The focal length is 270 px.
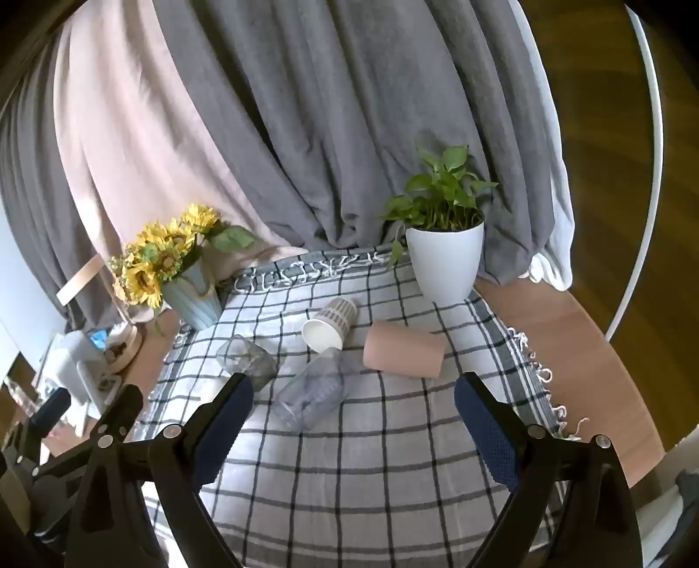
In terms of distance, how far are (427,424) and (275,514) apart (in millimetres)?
226

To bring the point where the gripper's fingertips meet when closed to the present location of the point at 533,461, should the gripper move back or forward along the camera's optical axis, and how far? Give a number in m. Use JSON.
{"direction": "back", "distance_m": 0.079}

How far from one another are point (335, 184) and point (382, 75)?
25.5cm

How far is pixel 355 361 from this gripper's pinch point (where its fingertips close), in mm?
298

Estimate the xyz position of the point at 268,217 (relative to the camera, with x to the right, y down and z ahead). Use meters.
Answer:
(-0.212, -0.207, 0.626)

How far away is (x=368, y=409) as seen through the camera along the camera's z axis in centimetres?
34.8

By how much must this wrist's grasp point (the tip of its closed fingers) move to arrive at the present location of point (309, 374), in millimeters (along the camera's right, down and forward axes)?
(-58, 60, 208)

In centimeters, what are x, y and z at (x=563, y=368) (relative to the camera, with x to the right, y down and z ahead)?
(32.2, 10.5, 31.0)

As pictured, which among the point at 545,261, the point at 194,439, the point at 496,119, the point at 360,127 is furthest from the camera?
the point at 545,261

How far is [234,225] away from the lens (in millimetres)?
570

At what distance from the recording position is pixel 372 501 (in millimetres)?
245

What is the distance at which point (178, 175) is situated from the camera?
46.6 cm

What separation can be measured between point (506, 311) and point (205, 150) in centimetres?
73.2

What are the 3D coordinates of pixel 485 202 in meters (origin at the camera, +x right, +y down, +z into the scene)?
(0.258, -0.190, 0.457)

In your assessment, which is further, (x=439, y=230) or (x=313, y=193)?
(x=313, y=193)

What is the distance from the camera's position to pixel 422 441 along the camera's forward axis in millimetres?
294

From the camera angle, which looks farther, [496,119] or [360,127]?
[360,127]

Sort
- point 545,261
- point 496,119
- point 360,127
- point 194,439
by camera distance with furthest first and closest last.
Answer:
point 545,261
point 360,127
point 496,119
point 194,439

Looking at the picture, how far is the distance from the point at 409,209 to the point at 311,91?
1.039 feet

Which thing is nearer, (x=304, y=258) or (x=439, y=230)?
(x=439, y=230)

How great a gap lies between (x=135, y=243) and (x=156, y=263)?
9.3cm

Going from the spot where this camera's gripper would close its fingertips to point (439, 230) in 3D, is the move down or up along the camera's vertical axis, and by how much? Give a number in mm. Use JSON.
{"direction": "up", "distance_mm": 150}

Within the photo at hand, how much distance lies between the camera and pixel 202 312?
1.807ft

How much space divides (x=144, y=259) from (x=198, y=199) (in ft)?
0.659

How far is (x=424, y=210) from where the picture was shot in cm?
40.2

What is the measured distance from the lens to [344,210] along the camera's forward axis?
1.753 feet

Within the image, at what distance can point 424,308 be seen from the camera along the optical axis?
48.1cm
